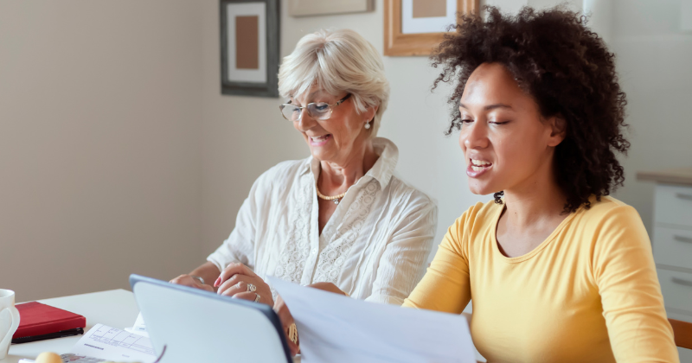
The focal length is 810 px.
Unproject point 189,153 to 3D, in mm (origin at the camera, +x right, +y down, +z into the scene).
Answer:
(-688, -123, 3536)

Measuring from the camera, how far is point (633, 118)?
151 inches

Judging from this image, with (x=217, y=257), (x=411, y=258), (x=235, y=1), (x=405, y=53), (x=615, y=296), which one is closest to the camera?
(x=615, y=296)

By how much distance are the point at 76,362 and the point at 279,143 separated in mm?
2078

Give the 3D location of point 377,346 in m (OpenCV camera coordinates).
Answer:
(0.04, 0.19, 0.97)

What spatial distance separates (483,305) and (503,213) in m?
0.18

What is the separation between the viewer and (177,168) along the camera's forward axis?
11.5 feet

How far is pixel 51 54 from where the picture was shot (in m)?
2.97

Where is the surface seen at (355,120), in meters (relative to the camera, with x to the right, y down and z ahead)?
(0.02, -0.15, 1.96)

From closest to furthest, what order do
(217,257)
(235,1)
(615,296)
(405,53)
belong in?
(615,296), (217,257), (405,53), (235,1)

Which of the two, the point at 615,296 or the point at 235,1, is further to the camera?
the point at 235,1

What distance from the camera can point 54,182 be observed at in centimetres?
302

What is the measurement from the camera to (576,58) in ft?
4.31

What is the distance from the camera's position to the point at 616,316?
1171mm

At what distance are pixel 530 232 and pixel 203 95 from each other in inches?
95.3

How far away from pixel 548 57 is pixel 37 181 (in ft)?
7.30

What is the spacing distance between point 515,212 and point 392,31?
1.57 m

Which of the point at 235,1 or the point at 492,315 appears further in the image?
the point at 235,1

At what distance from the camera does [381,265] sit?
179 centimetres

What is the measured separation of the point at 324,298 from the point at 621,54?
325 centimetres

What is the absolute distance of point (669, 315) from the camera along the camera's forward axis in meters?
3.30

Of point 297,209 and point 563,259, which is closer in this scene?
point 563,259

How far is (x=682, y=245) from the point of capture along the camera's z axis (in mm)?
3224
